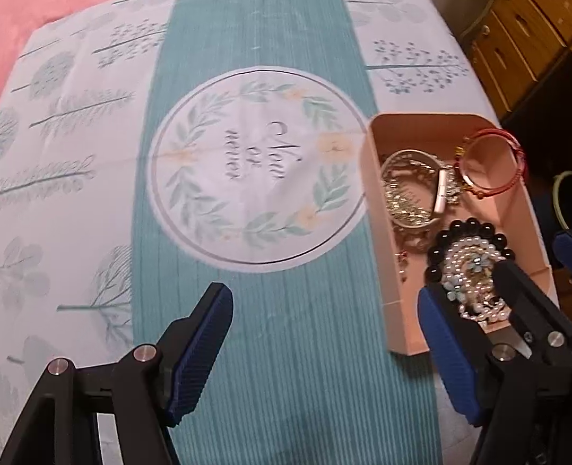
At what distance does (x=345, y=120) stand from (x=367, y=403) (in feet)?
0.801

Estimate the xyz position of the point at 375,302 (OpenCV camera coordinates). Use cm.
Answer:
(6.8, 5.5, 24.0)

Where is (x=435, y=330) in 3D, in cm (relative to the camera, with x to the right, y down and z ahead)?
(4.8, 3.4, 9.7)

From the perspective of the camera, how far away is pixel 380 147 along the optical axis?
261mm

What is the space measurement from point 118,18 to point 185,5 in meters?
0.107

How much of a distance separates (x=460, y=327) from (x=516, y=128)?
1101mm

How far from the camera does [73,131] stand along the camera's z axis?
0.965 ft

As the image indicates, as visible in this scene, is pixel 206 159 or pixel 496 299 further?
pixel 206 159

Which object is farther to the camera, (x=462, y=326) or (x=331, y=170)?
(x=331, y=170)

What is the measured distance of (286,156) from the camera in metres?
0.276

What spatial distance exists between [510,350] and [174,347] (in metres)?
0.095

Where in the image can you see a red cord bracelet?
(492,164)

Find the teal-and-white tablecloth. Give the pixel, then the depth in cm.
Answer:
(256, 23), 32.8 cm

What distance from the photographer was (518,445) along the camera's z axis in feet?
0.143

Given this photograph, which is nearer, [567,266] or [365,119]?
[567,266]

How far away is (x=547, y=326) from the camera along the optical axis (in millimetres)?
92

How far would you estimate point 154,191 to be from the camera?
27.1 cm

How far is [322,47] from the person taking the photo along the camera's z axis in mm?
314

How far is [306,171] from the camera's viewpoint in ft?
0.892
